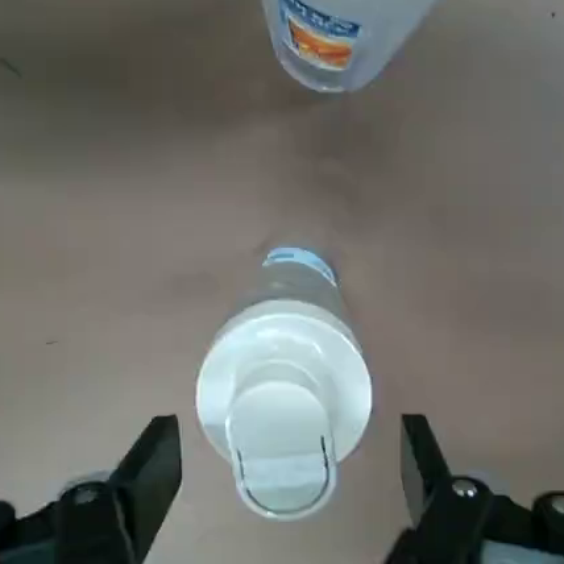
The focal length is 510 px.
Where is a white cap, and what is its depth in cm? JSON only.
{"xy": [283, 382], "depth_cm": 13.9}
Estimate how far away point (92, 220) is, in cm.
38.3
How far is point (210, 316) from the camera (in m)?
0.396
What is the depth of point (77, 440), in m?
0.405
